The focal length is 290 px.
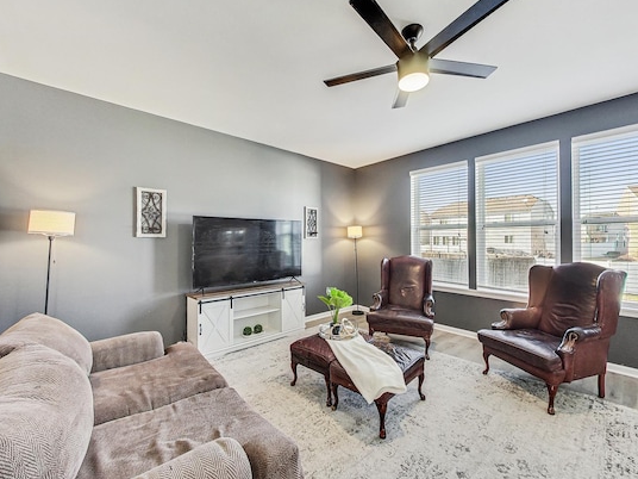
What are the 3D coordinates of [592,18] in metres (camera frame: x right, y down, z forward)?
(1.81, -1.46, 1.79)

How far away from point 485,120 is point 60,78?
14.3ft

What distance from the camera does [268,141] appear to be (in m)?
4.31

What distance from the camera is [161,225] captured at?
3.57m

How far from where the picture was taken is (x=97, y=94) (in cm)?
312

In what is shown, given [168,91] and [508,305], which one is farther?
[508,305]

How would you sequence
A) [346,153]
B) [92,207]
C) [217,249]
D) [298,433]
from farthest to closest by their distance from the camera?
[346,153]
[217,249]
[92,207]
[298,433]

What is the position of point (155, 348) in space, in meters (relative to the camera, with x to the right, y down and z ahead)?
(-1.24, 0.84, 2.38)

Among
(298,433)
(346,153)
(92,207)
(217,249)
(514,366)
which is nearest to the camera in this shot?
(298,433)

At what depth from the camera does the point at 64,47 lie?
2.39 meters

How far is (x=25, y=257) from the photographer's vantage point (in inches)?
114

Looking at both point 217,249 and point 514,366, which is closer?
point 514,366

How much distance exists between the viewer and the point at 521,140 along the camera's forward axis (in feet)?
11.3

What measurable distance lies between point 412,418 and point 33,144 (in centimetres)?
404

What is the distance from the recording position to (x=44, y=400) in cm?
114

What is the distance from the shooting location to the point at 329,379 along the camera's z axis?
2.33 metres

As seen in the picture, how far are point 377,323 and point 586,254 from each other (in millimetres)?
2436

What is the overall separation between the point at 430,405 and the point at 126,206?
3.59 meters

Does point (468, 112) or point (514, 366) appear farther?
point (468, 112)

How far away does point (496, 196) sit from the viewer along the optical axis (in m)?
3.72

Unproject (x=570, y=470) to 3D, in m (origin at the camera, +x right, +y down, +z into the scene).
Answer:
(1.50, 1.36, 1.61)

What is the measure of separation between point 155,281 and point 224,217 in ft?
3.52

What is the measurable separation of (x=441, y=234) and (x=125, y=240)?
13.5ft
